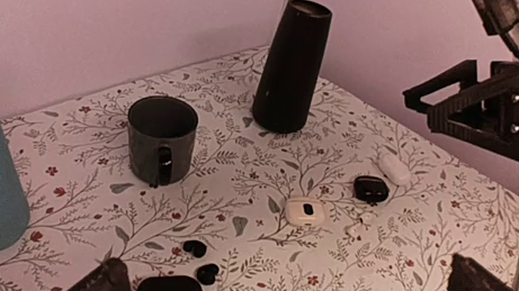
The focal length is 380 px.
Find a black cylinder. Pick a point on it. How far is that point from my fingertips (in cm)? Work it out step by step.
Where the fingertips would meet: at (289, 283), depth ≈ 9.4 cm
Black cylinder: at (285, 91), depth ≈ 60.5 cm
Forward = object depth - fingertip depth = 60.5 - 9.4 = 51.1 cm
Right of the fingertips ≈ -0.5 cm
Down from the fingertips ≈ -4.8 cm
Distance = √(forward² + right² + down²) = √(51.1² + (-0.5)² + (-4.8)²) = 51.3 cm
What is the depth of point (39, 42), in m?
0.482
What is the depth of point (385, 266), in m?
0.446
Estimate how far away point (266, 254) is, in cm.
42.5
